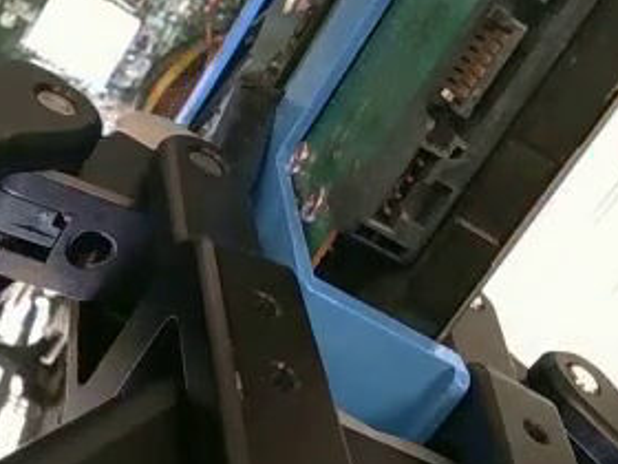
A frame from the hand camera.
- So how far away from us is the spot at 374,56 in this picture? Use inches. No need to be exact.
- 5 inches
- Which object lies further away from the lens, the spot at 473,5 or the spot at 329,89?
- the spot at 329,89
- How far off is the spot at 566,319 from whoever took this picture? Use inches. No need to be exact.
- 24 inches
